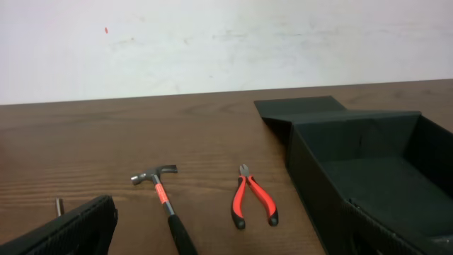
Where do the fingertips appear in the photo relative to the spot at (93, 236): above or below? above
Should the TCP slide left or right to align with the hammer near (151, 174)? left
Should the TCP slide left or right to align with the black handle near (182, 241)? left
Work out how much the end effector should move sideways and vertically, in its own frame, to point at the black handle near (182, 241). left 4.9 centimetres; down 15.0 centimetres
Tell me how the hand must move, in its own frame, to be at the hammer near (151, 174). left 11.4 centimetres; down 14.1 centimetres; forward 20.6 centimetres
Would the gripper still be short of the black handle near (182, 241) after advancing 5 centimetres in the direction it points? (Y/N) Y
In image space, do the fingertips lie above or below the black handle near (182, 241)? above
